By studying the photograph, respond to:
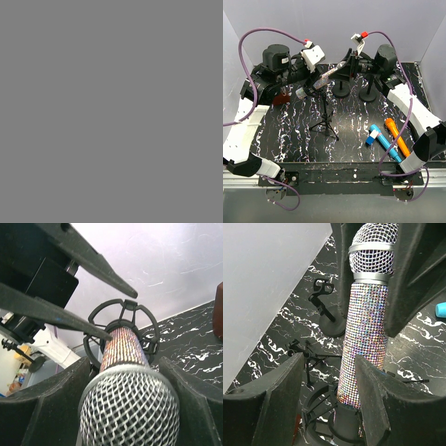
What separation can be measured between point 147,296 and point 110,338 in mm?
620

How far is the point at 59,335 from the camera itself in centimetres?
93.2

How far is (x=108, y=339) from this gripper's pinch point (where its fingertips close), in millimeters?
32

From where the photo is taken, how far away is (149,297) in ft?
2.48

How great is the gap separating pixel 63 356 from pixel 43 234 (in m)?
0.43

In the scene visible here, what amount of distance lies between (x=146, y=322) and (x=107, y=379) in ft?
2.46

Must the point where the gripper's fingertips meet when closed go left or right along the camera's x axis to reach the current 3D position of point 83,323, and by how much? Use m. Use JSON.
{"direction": "left", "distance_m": 0.034}

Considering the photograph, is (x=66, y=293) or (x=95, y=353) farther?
(x=95, y=353)

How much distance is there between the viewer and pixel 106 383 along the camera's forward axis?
0.284ft

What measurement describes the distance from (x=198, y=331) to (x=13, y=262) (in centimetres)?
62.1

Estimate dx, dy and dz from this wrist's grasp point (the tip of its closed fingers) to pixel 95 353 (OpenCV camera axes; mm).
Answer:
(-87, 68, 723)

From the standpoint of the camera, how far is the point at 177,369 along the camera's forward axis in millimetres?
108

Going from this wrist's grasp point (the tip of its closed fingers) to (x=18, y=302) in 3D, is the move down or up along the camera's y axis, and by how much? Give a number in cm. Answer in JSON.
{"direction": "up", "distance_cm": 4.7}

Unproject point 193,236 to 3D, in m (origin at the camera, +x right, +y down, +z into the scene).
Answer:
(0.274, -0.326, 0.588)

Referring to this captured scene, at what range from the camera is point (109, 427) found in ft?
0.24

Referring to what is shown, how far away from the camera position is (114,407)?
2.97 inches

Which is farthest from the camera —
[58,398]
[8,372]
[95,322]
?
[8,372]

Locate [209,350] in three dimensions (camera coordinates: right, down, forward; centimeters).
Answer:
(31.4, 5.3, 56.2)

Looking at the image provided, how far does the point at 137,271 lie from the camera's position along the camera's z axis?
2.233 feet

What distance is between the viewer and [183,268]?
0.66 m

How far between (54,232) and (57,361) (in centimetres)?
43.9

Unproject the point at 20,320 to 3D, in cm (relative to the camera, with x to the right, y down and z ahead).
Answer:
(-22.5, -3.4, 46.6)

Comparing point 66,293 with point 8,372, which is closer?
point 66,293

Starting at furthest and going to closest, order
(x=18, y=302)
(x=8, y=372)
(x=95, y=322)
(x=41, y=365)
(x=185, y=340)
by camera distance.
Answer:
(x=8, y=372), (x=41, y=365), (x=95, y=322), (x=185, y=340), (x=18, y=302)

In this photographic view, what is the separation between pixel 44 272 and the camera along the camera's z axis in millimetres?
175

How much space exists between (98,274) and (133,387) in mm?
116

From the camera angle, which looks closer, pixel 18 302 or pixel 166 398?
pixel 166 398
